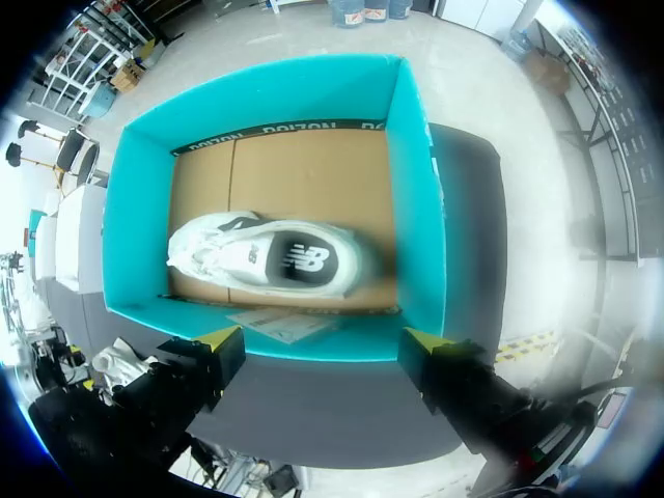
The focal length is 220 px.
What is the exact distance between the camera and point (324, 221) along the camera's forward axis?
305mm

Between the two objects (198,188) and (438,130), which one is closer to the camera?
(438,130)

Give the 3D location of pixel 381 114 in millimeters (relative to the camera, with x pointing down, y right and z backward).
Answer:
(-194, 79, -258)

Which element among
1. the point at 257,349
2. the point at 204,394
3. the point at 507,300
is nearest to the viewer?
the point at 204,394

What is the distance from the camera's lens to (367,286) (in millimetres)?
297

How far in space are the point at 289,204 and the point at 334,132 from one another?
0.439 ft

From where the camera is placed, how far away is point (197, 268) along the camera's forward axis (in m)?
0.254

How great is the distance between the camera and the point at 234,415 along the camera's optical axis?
324mm

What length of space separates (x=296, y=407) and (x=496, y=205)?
0.489 m

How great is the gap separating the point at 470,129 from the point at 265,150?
36.5cm

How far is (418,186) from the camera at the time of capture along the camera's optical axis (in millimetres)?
188

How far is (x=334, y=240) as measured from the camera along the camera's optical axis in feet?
0.773

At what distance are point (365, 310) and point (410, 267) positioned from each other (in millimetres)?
100

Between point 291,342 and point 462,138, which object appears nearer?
point 291,342

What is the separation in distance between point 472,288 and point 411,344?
0.899ft

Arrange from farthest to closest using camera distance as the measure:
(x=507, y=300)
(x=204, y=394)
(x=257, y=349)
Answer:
(x=507, y=300) → (x=257, y=349) → (x=204, y=394)

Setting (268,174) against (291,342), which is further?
(268,174)

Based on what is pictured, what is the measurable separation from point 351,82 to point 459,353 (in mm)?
267

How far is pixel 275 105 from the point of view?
0.783 ft

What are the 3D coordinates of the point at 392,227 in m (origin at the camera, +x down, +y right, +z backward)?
(-0.034, 0.094, -0.295)

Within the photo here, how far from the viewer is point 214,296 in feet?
1.067

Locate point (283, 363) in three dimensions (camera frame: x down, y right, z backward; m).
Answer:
(0.178, -0.066, -0.313)

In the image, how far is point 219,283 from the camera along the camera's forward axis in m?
0.251
